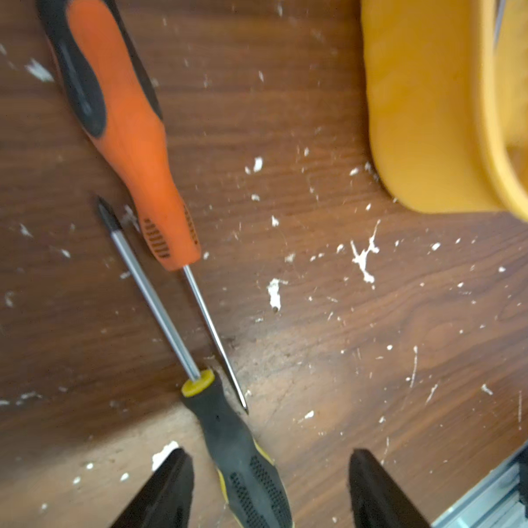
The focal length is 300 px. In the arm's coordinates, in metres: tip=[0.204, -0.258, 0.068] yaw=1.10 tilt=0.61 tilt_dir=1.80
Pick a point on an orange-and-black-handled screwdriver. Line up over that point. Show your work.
Orange-and-black-handled screwdriver: at (104, 75)
Going straight down, the gripper lands at: (230, 407)
Offset right in the picture ≈ -0.041 m
Offset up in the picture ≈ 0.108 m
Picture right, in the arm's axes = (cos(yaw), sin(yaw)) = (cos(1.10), sin(1.10)) = (0.454, 0.891)
Picture up, in the arm's axes = (-sin(yaw), cos(yaw)) = (-0.891, 0.454)
Move = offset right × picture right + offset up × picture up = -0.041 × (0.454, 0.891) + 0.108 × (-0.891, 0.454) = (-0.115, 0.013) m
New position = tip + move = (0.204, -0.258) + (-0.115, 0.013) = (0.089, -0.245) m
Length of the move = √((-0.115)² + 0.013²) = 0.116 m
Lined up already (within 0.02 m)? 0.116 ≥ 0.02, so no
